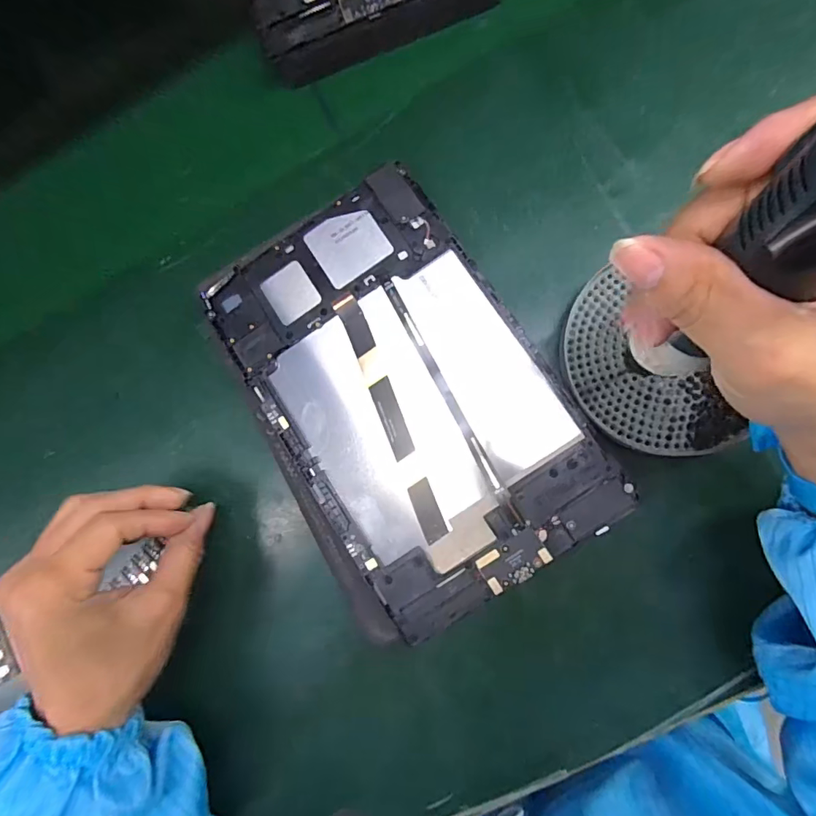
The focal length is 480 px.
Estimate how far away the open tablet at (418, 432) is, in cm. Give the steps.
Opposite edges: (291, 225), (522, 584)
Actual size ≈ 25.0 cm
Size in pixels = √((522 − 291)² + (584 − 225)²) = 427 px
Depth = focal length × actual size ÷ size in pixels = 480 × 25.0 ÷ 427 = 28.1 cm
